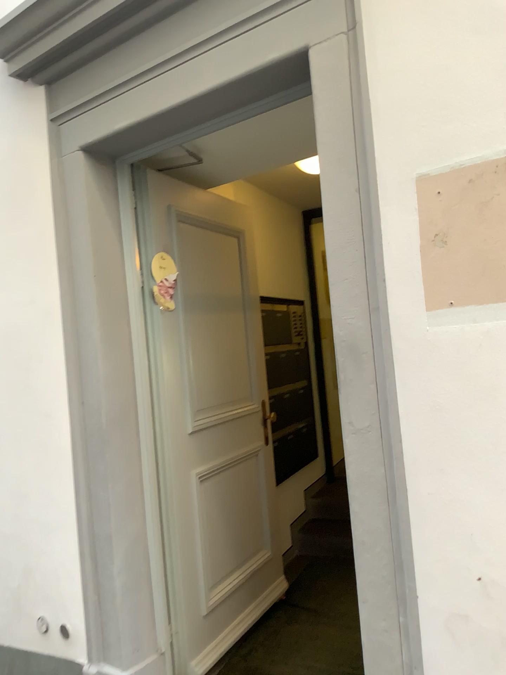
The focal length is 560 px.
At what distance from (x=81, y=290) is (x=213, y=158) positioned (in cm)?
91

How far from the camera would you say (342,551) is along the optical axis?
12.5 ft

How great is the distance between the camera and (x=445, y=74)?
53.8 inches

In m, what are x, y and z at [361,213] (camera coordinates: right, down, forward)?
(0.30, -0.32, 1.56)

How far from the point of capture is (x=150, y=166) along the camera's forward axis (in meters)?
2.56

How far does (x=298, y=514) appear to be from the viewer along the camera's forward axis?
4141 mm

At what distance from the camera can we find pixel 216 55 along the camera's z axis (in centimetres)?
184

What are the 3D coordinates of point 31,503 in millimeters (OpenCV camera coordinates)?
(-972, 765, 2479)

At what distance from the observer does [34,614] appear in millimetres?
2494

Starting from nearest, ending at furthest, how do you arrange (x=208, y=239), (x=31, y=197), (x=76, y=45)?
1. (x=76, y=45)
2. (x=31, y=197)
3. (x=208, y=239)

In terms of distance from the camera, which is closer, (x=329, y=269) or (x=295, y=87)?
(x=329, y=269)

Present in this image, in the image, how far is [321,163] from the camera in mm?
1647

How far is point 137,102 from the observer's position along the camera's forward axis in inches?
81.4

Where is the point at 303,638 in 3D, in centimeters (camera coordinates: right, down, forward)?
(25, 153, 280)

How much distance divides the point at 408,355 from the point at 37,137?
187 cm

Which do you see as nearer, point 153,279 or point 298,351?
point 153,279

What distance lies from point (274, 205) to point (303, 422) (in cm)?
168

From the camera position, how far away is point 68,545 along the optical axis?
7.69 feet

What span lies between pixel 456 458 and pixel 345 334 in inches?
17.2

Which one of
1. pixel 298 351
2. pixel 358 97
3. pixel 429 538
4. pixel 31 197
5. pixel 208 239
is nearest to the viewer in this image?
pixel 429 538

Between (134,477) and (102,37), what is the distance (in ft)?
5.62

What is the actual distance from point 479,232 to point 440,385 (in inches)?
15.1
